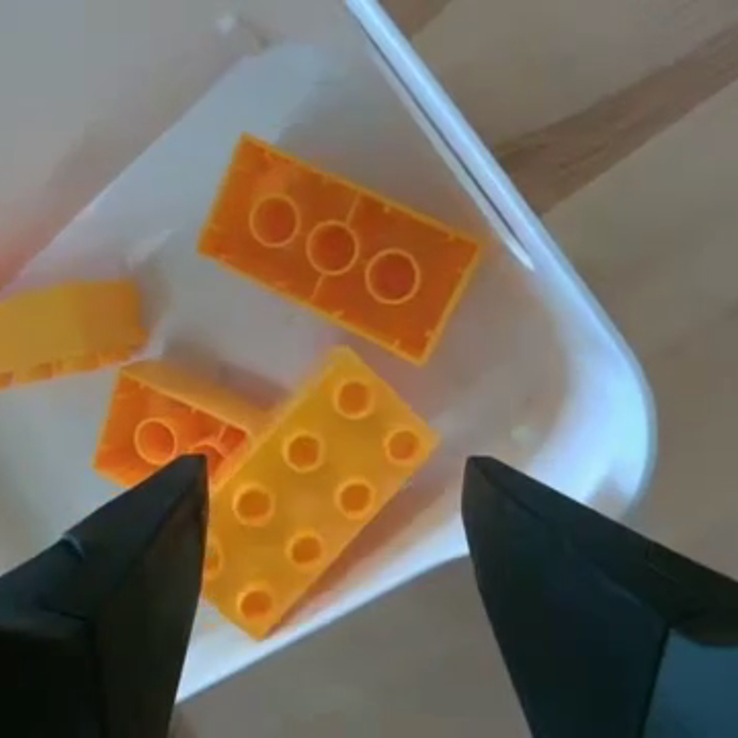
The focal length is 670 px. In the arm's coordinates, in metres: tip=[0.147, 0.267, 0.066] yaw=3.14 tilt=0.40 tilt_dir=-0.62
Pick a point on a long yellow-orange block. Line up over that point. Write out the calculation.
Long yellow-orange block: at (64, 329)
Going straight down, the gripper lands at: (393, 439)
Error right in the image ≈ -0.088 m
Error up in the image ≈ 0.024 m
Image right, in the arm's axes = (cos(yaw), sin(yaw)) = (cos(3.14), sin(3.14)) = (-1.000, 0.002)
Image up, in the arm's axes = (-sin(yaw), cos(yaw)) = (-0.002, -1.000)
Move = error right · image right + error up · image up = -0.088 · (-1.000, 0.002) + 0.024 · (-0.002, -1.000) = (0.088, -0.024) m
New position = tip + move = (0.147, 0.267) + (0.088, -0.024) = (0.235, 0.243) m
Distance to move = √(0.088² + (-0.024)²) = 0.091 m
Lined up to begin with (within 0.02 m)? 0.091 ≥ 0.02, so no
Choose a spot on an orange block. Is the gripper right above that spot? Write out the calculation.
Orange block: at (310, 234)
Going straight down, the gripper lands at: (393, 439)
Error right in the image ≈ -0.022 m
Error up in the image ≈ 0.046 m
Image right, in the arm's axes = (cos(yaw), sin(yaw)) = (cos(3.14), sin(3.14)) = (-1.000, 0.002)
Image up, in the arm's axes = (-sin(yaw), cos(yaw)) = (-0.002, -1.000)
Move = error right · image right + error up · image up = -0.022 · (-1.000, 0.002) + 0.046 · (-0.002, -1.000) = (0.022, -0.046) m
New position = tip + move = (0.147, 0.267) + (0.022, -0.046) = (0.169, 0.221) m
Distance to move = √(0.022² + (-0.046)²) = 0.051 m
Lined up (within 0.02 m)? 0.051 ≥ 0.02, so no
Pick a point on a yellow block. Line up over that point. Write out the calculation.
Yellow block: at (343, 447)
Going straight down, the gripper lands at: (393, 439)
Error right in the image ≈ -0.010 m
Error up in the image ≈ -0.002 m
Image right, in the arm's axes = (cos(yaw), sin(yaw)) = (cos(3.14), sin(3.14)) = (-1.000, 0.002)
Image up, in the arm's axes = (-sin(yaw), cos(yaw)) = (-0.002, -1.000)
Move = error right · image right + error up · image up = -0.010 · (-1.000, 0.002) + (-0.002) · (-0.002, -1.000) = (0.010, 0.002) m
New position = tip + move = (0.147, 0.267) + (0.010, 0.002) = (0.157, 0.269) m
Distance to move = √(0.010² + 0.002²) = 0.010 m
Lined up to begin with (within 0.02 m)? 0.010 < 0.02, so yes
